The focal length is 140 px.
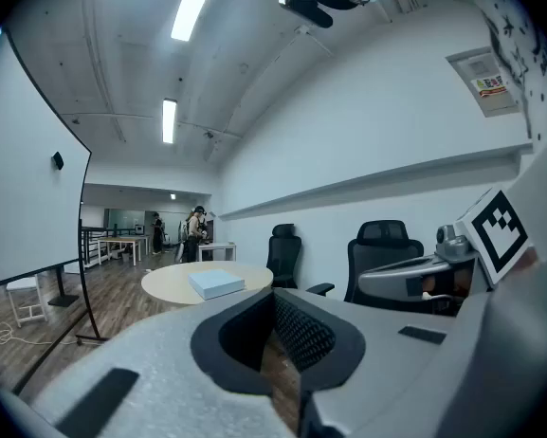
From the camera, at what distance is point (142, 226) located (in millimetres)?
4458

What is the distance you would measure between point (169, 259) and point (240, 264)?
14.713 feet

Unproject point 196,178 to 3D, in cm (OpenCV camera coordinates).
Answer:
(-222.1, -116.5, 373.7)

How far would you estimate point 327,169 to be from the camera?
121.6 cm

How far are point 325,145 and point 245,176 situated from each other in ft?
5.50

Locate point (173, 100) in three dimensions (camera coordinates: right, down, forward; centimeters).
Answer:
(-139.6, -165.4, 136.8)

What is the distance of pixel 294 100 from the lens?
5.133 feet

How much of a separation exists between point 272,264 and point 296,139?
153.6 centimetres

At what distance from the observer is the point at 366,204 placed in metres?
1.05

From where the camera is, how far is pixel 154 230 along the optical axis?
451.8 centimetres

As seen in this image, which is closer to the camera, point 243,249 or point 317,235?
point 317,235

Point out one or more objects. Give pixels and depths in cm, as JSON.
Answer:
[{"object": "light blue folder", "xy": [217, 283], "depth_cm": 69.2}, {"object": "round beige table", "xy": [173, 285], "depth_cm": 73.3}]

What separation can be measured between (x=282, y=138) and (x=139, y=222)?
617.1 cm

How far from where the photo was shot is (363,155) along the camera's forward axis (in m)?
0.95

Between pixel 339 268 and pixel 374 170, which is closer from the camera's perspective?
pixel 374 170

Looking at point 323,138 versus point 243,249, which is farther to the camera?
point 243,249

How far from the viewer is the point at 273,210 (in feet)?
6.76

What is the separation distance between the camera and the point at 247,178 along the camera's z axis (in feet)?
8.10
